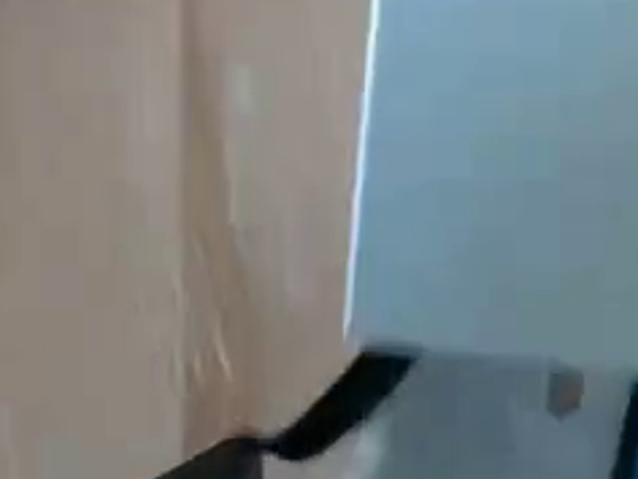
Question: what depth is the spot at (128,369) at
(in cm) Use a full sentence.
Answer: From where the picture was taken, the spot at (128,369) is about 13.9 centimetres away.

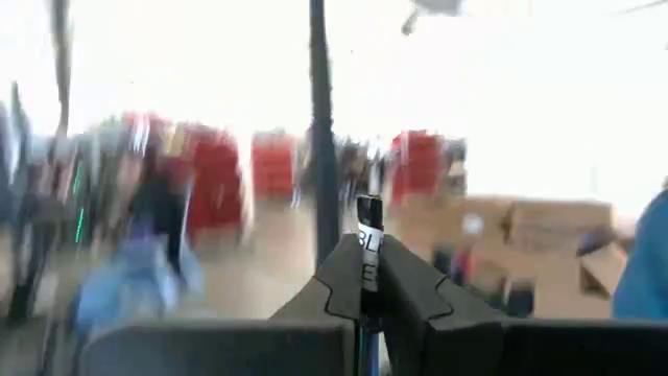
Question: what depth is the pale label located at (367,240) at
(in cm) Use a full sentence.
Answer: From where the picture was taken, the pale label located at (367,240) is about 9.7 centimetres away.

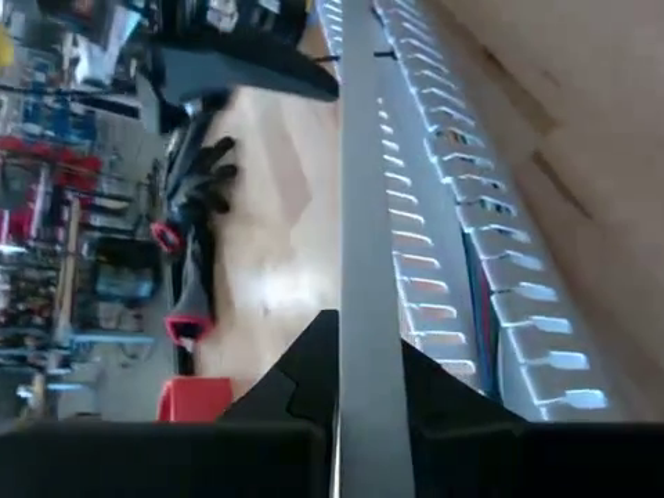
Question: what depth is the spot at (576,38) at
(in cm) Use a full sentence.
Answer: From where the picture was taken, the spot at (576,38) is about 21.9 centimetres away.

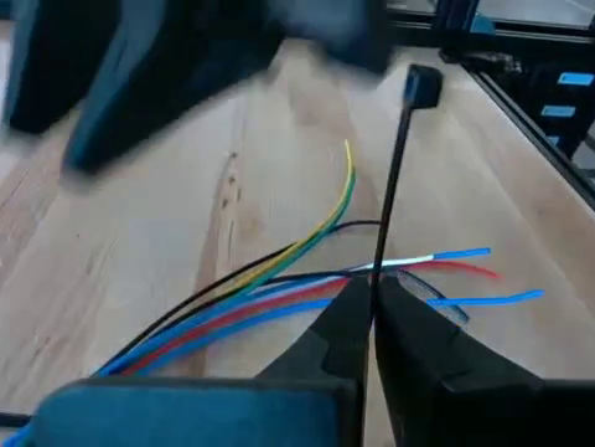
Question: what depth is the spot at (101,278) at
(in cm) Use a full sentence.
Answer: From where the picture was taken, the spot at (101,278) is about 18.7 centimetres away.

